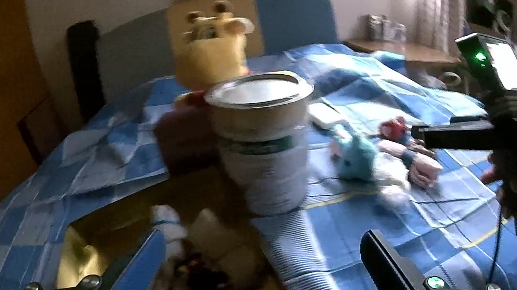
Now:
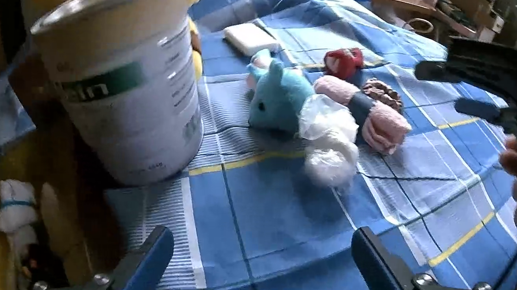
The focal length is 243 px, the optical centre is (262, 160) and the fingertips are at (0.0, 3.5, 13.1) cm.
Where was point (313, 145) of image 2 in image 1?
[382, 184]
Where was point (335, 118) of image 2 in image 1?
[393, 166]
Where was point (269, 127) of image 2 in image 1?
[351, 176]
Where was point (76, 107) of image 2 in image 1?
[241, 158]
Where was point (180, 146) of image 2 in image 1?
[299, 189]
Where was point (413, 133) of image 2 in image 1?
[444, 172]
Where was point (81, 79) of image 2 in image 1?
[262, 141]
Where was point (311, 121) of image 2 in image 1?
[379, 169]
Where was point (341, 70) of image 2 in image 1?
[392, 135]
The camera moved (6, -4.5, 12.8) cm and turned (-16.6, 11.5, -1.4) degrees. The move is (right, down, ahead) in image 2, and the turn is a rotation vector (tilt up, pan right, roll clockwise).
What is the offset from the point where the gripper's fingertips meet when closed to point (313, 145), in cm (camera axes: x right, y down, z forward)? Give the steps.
In image 1: (382, 184)
Lens distortion: too large to triangulate
Depth by eye ≈ 20.4 cm
Right of the camera = (x - centre x) · depth / focal length = (313 - 262) · 20.4 / 243 = 4.3 cm
Down from the camera = (y - centre y) · depth / focal length = (145 - 160) · 20.4 / 243 = -1.3 cm
Offset = (right, down, depth) - fingertips = (4.3, -1.3, 20.4) - (0.0, 3.5, 13.1) = (4.3, -4.8, 7.3) cm
Between the fingers? no
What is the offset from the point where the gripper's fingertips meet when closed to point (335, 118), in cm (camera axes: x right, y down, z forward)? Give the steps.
In image 1: (393, 166)
Lens distortion: too large to triangulate
Depth by eye ≈ 20.8 cm
Right of the camera ≈ 6.5 cm
Down from the camera ≈ -3.7 cm
Offset = (right, down, depth) - fingertips = (6.5, -3.7, 20.8) - (0.0, 3.5, 13.1) = (6.5, -7.2, 7.7) cm
Between the fingers? no
